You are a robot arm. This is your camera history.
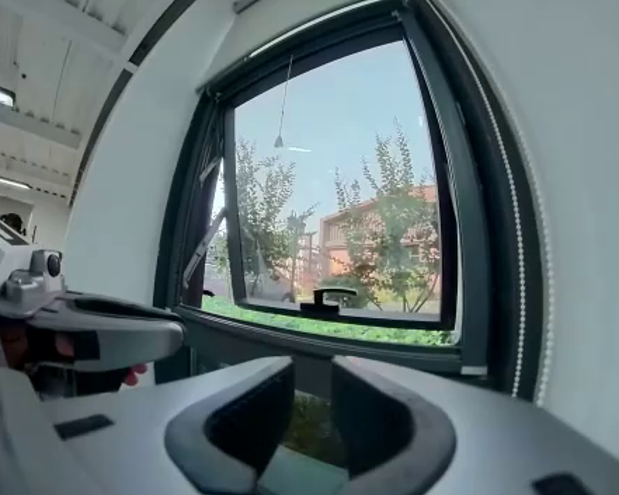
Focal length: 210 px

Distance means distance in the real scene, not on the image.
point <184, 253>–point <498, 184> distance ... 70cm
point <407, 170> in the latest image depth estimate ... 45cm
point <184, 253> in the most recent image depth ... 57cm
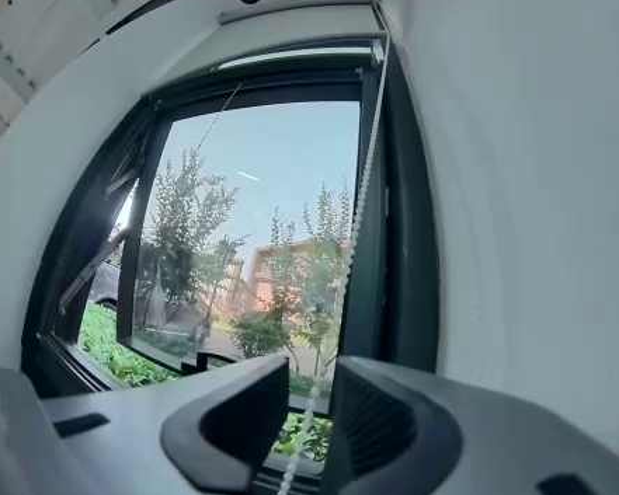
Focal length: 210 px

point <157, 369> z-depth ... 63cm
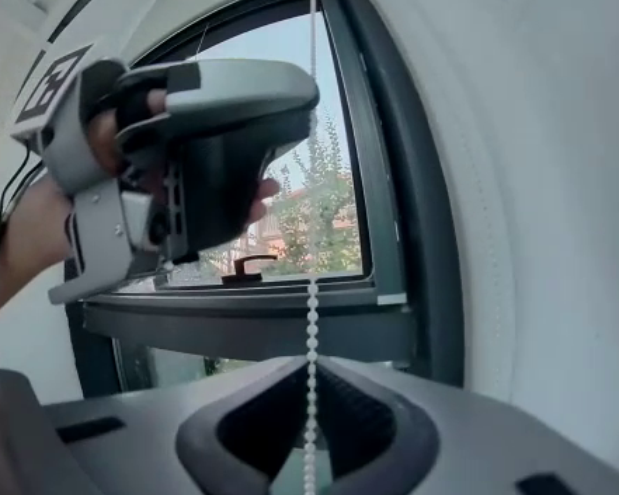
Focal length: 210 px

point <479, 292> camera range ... 15cm
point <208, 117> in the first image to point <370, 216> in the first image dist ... 64cm
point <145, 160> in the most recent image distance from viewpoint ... 11cm
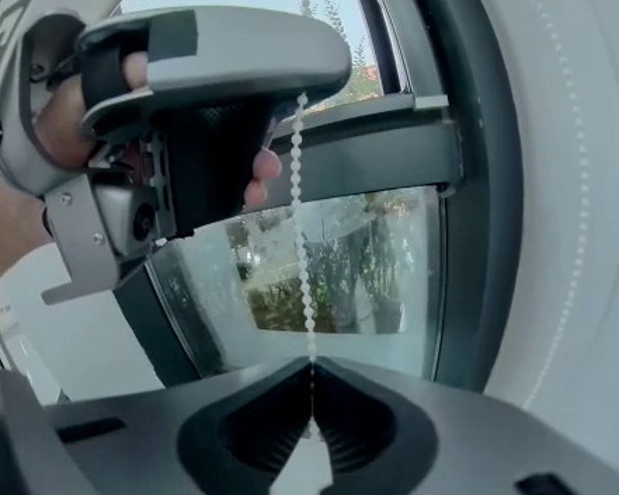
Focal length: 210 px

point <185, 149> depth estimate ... 11cm
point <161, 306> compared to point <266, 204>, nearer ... Point <266, 204>
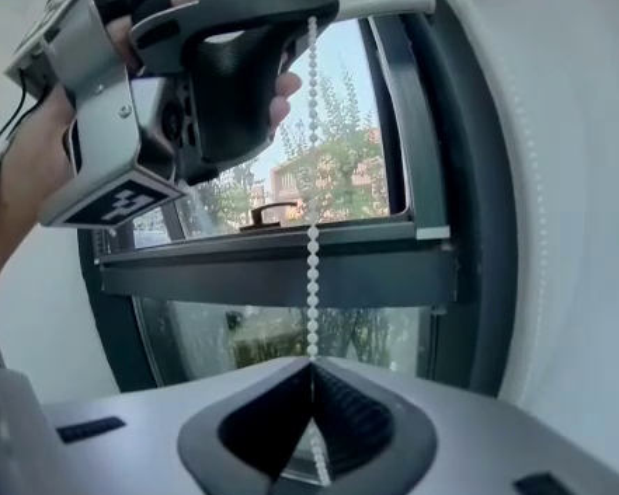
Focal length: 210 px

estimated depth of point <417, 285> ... 21cm
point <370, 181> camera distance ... 41cm
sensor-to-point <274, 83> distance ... 10cm
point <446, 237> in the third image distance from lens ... 18cm
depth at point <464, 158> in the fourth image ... 18cm
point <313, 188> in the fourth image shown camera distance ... 24cm
